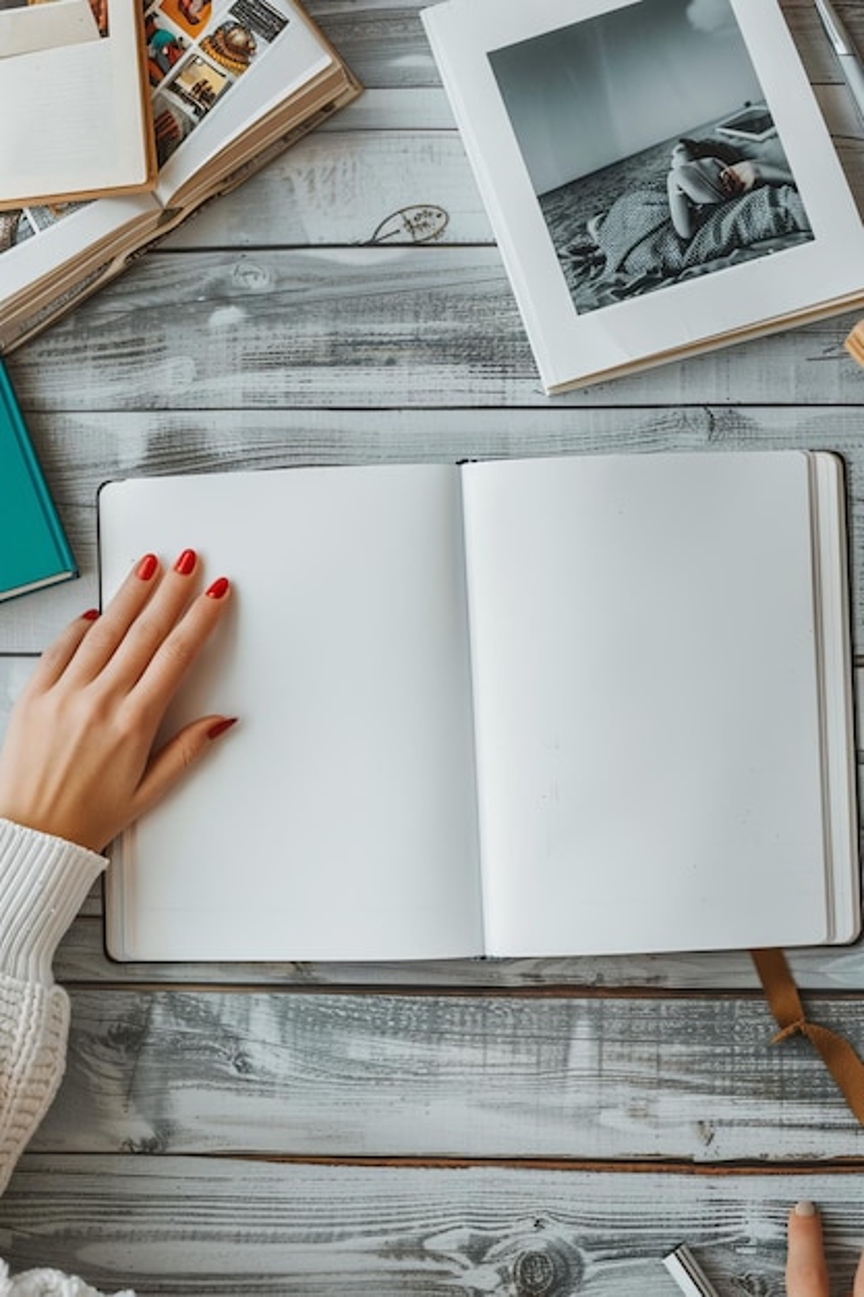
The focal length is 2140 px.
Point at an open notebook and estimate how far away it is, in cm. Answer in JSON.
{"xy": [504, 713], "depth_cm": 87.5}
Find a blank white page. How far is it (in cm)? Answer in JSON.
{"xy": [647, 701], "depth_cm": 87.5}
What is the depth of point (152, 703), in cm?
87.1
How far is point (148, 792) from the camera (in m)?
0.873
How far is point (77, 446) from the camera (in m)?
0.913
